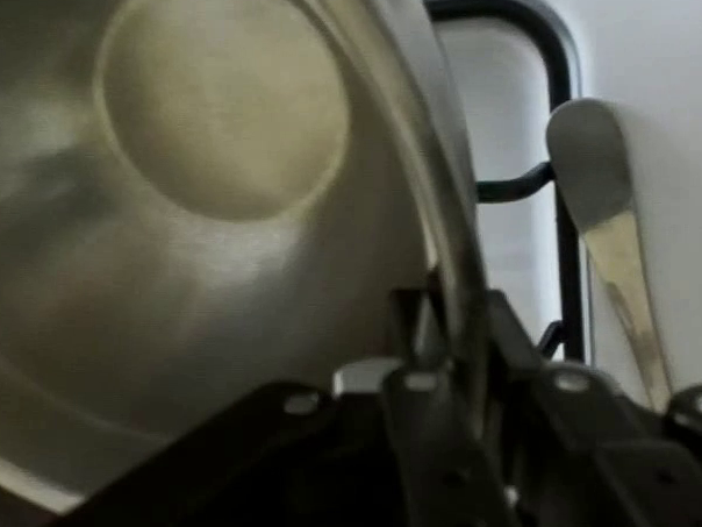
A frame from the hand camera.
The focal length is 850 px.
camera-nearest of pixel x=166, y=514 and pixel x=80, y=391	Pixel x=166, y=514
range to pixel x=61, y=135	227 millimeters
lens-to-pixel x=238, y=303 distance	228 millimeters
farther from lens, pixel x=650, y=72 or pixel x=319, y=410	Pixel x=650, y=72
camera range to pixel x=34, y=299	229 millimeters
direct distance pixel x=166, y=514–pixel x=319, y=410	30 millimeters
